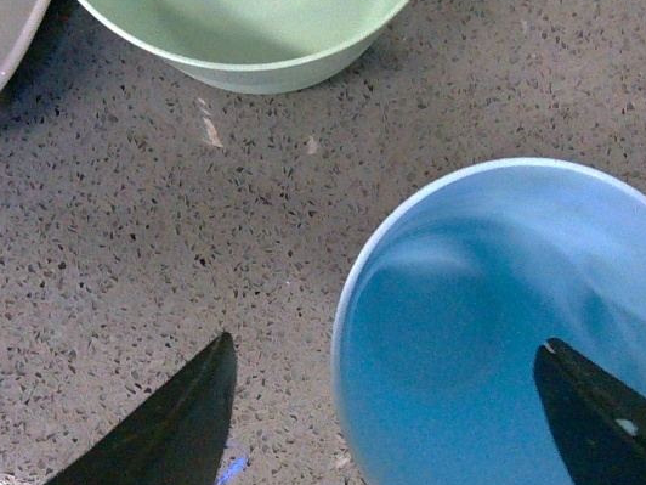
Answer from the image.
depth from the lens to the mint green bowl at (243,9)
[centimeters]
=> ~18.0 cm
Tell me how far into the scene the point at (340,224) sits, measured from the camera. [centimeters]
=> ~17.6 cm
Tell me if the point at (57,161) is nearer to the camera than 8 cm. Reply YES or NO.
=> NO
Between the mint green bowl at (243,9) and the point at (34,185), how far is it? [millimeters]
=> ~98 mm
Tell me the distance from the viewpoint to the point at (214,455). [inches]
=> ~3.5 in
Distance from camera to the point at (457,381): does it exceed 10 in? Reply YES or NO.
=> NO
